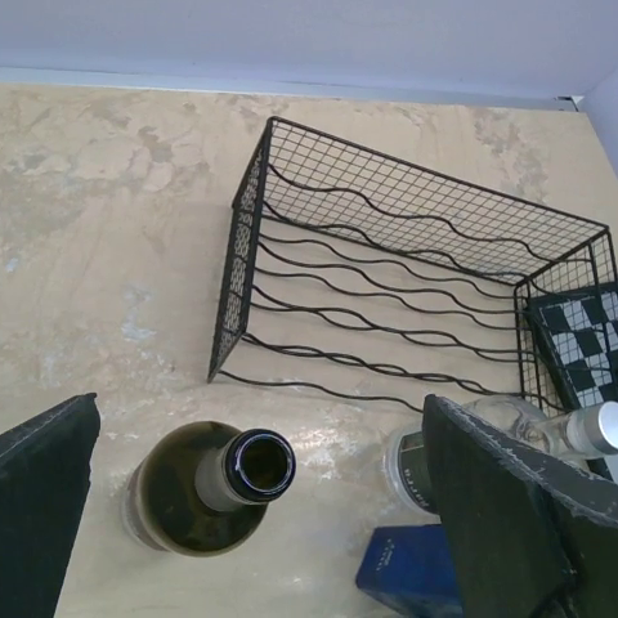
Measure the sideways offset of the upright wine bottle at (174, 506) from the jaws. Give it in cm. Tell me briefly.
Just about 5.2 cm to the left.

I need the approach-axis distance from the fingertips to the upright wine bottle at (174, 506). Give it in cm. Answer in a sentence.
I'd say 3.7 cm.

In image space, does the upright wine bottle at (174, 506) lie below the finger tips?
Yes.

